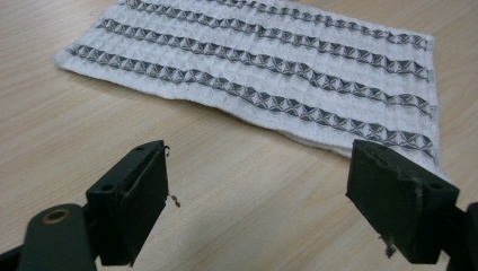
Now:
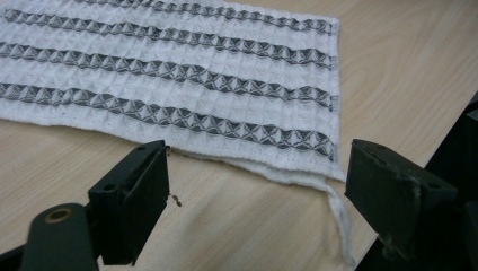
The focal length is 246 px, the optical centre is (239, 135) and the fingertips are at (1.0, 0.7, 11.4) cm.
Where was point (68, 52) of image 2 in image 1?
[184, 39]
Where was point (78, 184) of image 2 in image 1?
[198, 152]
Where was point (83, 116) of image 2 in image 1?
[206, 94]
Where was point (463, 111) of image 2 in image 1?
out of view
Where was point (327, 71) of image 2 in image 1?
[425, 83]
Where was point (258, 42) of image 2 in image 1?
[358, 49]
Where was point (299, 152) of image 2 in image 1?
[406, 151]
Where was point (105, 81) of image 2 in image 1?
[219, 67]
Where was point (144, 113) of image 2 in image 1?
[256, 99]
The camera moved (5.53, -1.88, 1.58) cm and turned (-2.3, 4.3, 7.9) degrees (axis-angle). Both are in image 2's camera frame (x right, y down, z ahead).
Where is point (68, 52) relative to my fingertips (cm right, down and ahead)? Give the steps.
Match in image 1: (184, 39)
Lens distortion: small
With the camera's turn undone = (184, 39) rotated by (2.3, -4.3, -7.9) degrees = (149, 35)
Parallax in x = 149 - 68 = 81 px
Pixels from centre = 149 - 239 = -90 px
Depth = (focal length * move right - pixels from centre * move ahead) / parallax = (246 * 5.53 - (-90) * 1.58) / 81 = (1360.38 - (-142.2)) / 81 = 1502.58 / 81 = 18.6 cm
Right of the camera ~ -13.1 cm
Down from the camera ~ -6.3 cm
Offset = (right, down, depth) - fingertips = (-13.1, -6.3, 18.6) - (1.0, 0.7, 11.4) = (-14.1, -7.0, 7.2) cm
Between the fingers? no
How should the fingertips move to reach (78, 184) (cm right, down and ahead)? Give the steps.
Match in image 1: (198, 152)
Lens distortion: small
With the camera's turn undone = (198, 152) rotated by (2.3, -4.3, -7.9) degrees = (181, 149)
Parallax in x = 181 - 78 = 103 px
Pixels from centre = 181 - 239 = -58 px
Depth = (focal length * move right - pixels from centre * move ahead) / parallax = (246 * 5.53 - (-58) * 1.58) / 103 = (1360.38 - (-91.64)) / 103 = 1452.02 / 103 = 14.1 cm
Right of the camera = (x - centre x) * depth / focal length = (78 - 239) * 14.1 / 246 = -9.2 cm
Down from the camera = (y - centre y) * depth / focal length = (184 - 135) * 14.1 / 246 = 2.8 cm
Offset = (right, down, depth) - fingertips = (-9.2, 2.8, 14.1) - (1.0, 0.7, 11.4) = (-10.2, 2.1, 2.7) cm
Between the fingers? no
